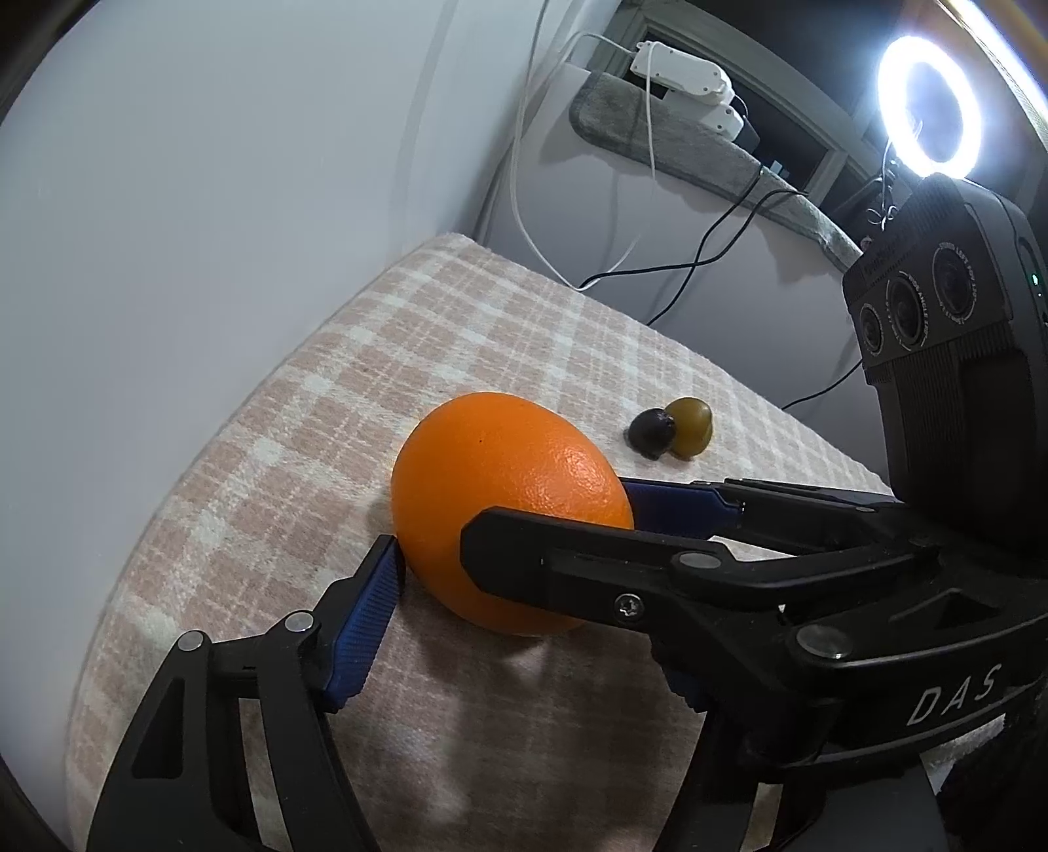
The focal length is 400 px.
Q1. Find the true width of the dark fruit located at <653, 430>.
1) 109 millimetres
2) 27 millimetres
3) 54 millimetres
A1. 2) 27 millimetres

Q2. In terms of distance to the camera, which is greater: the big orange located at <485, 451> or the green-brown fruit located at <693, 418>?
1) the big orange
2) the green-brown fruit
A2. 2) the green-brown fruit

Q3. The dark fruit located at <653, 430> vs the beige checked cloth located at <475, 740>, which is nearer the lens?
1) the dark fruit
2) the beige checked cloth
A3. 2) the beige checked cloth

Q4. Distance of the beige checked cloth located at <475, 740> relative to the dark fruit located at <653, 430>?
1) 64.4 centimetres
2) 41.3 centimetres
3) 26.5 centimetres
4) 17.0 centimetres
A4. 4) 17.0 centimetres

